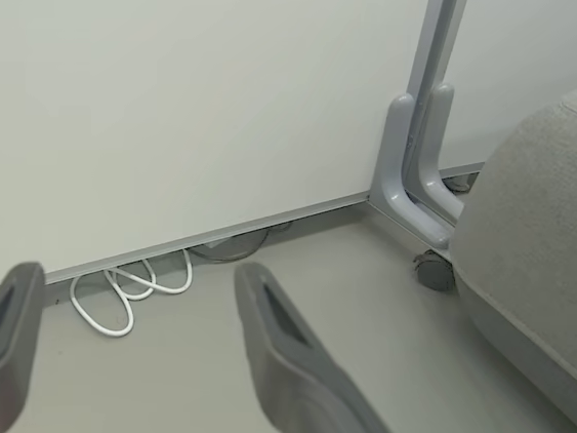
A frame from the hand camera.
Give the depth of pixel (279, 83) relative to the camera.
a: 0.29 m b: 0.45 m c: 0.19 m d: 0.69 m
d
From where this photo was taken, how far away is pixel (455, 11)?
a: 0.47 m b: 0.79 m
b
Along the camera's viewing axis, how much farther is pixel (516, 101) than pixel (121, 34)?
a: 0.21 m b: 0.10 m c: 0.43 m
c
